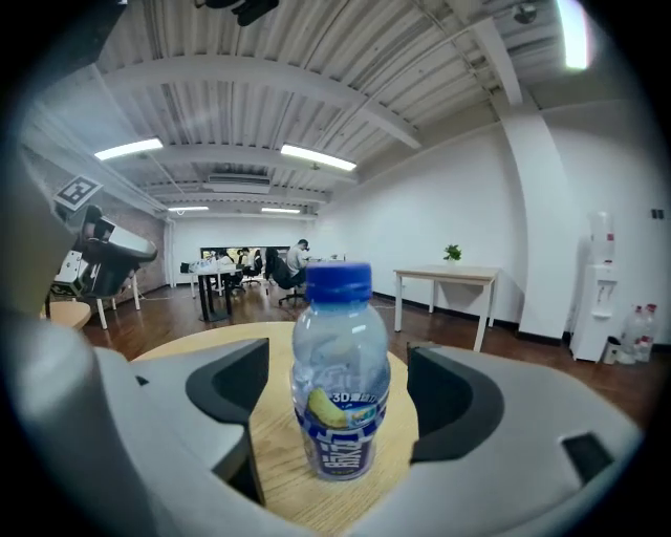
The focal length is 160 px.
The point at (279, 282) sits 2.43 m from the camera.
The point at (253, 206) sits 4.30 m from the camera.
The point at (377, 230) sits 2.87 m from the camera.
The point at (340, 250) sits 3.98 m from the camera.
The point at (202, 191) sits 2.87 m from the camera.
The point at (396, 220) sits 2.49 m from the camera.
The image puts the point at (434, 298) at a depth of 2.08 m.
